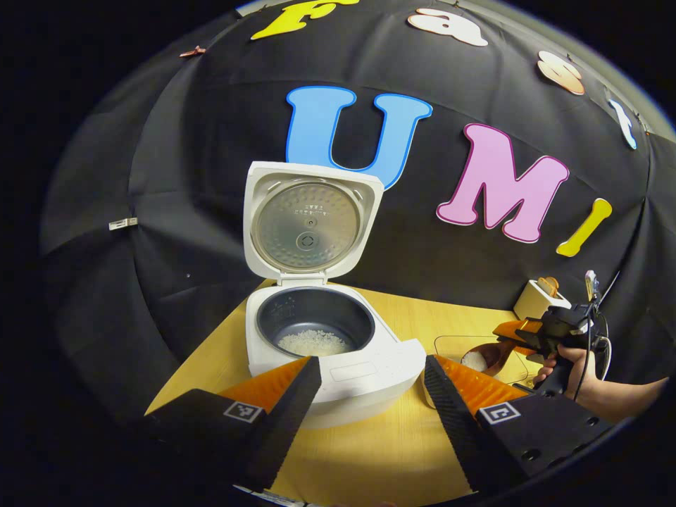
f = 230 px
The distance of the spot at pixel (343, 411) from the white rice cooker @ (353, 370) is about 77 mm.
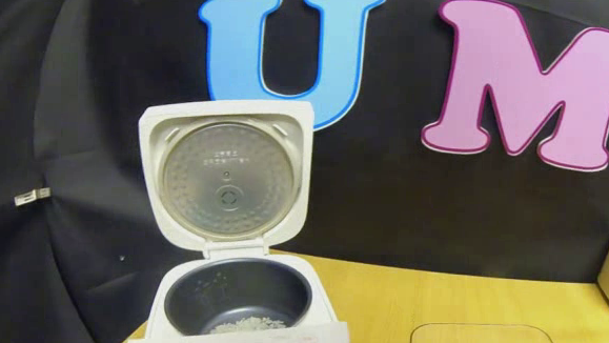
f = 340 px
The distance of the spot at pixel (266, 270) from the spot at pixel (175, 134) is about 267 mm.
